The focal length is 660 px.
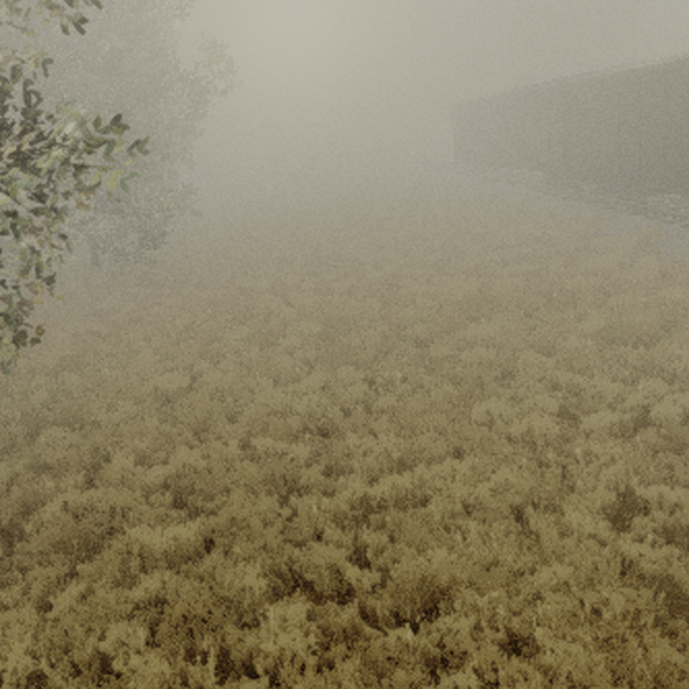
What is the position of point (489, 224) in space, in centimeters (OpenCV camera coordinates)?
(565, -499, 2842)

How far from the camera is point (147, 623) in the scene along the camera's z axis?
709 cm

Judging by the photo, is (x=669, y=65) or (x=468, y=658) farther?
(x=669, y=65)

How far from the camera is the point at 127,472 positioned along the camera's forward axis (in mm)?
9895

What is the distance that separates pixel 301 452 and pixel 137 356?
705 cm

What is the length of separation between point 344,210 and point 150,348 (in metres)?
22.7

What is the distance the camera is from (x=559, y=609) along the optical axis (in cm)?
668

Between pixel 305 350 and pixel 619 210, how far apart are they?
629 inches

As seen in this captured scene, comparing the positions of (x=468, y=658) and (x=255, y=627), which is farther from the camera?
(x=255, y=627)

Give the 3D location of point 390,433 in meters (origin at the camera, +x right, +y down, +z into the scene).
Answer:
(0.57, 1.27, 9.99)

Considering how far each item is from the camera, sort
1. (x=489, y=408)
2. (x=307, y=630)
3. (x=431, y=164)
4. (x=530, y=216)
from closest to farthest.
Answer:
(x=307, y=630), (x=489, y=408), (x=530, y=216), (x=431, y=164)

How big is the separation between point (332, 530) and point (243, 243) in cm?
2450

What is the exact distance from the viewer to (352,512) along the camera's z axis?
905 centimetres

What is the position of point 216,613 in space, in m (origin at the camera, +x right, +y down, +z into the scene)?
(-1.36, 2.74, 6.82)

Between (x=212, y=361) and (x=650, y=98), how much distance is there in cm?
1582

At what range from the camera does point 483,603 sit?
23.2ft

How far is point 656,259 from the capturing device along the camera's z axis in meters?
19.5

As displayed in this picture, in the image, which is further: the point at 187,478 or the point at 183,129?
the point at 183,129

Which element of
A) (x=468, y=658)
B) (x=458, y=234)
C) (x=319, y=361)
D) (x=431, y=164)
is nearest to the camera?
(x=468, y=658)
